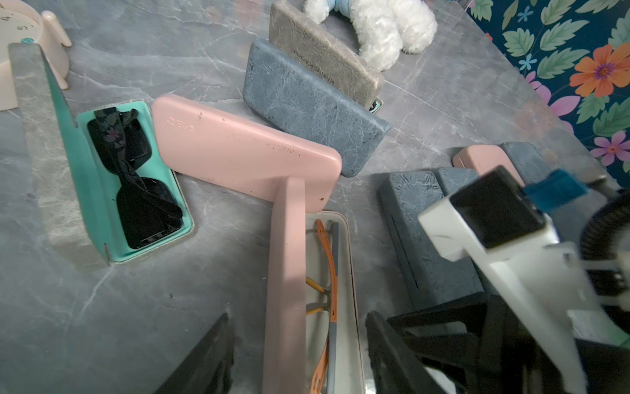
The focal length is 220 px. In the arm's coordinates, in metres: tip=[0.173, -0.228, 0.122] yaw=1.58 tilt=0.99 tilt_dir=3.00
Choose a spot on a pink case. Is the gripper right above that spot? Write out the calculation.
Pink case: pixel (215, 146)
Spot straight below the gripper: (291, 323)
Offset right in the image ≈ -0.067 m
Offset up in the image ≈ 0.126 m
Image right, in the arm's axes = (cos(yaw), sin(yaw)) = (cos(1.58), sin(1.58)) = (-0.009, 1.000)
Image up, in the arm's axes = (-sin(yaw), cos(yaw)) = (-1.000, -0.009)
Move = offset right × image right + offset up × image up = -0.067 × (-0.009, 1.000) + 0.126 × (-1.000, -0.009) = (-0.125, -0.068) m
Target = tip + move = (0.173, -0.228) + (-0.125, -0.068) = (0.048, -0.296) m
Length of the move = √((-0.125)² + (-0.068)²) = 0.142 m
Lined up (within 0.02 m)? 0.142 ≥ 0.02, so no
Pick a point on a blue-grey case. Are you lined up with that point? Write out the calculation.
Blue-grey case: pixel (289, 96)
Spot straight below the gripper: (291, 323)
Offset right in the image ≈ -0.005 m
Offset up in the image ≈ 0.195 m
Image right, in the arm's axes = (cos(yaw), sin(yaw)) = (cos(1.58), sin(1.58)) = (-0.009, 1.000)
Image up, in the arm's axes = (-sin(yaw), cos(yaw)) = (-1.000, -0.009)
Move = offset right × image right + offset up × image up = -0.005 × (-0.009, 1.000) + 0.195 × (-1.000, -0.009) = (-0.195, -0.007) m
Target = tip + move = (0.173, -0.228) + (-0.195, -0.007) = (-0.022, -0.235) m
Length of the move = √((-0.195)² + (-0.007)²) = 0.195 m
Lined up (within 0.02 m)? 0.195 ≥ 0.02, so no
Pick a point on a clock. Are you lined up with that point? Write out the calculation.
Clock: pixel (49, 36)
Spot straight below the gripper: (291, 323)
Offset right in the image ≈ -0.263 m
Offset up in the image ≈ 0.256 m
Image right, in the arm's axes = (cos(yaw), sin(yaw)) = (cos(1.58), sin(1.58)) = (-0.009, 1.000)
Image up, in the arm's axes = (-sin(yaw), cos(yaw)) = (-1.000, -0.009)
Move = offset right × image right + offset up × image up = -0.263 × (-0.009, 1.000) + 0.256 × (-1.000, -0.009) = (-0.254, -0.265) m
Target = tip + move = (0.173, -0.228) + (-0.254, -0.265) = (-0.081, -0.493) m
Length of the move = √((-0.254)² + (-0.265)²) = 0.367 m
Lined up (within 0.02 m)? 0.367 ≥ 0.02, so no
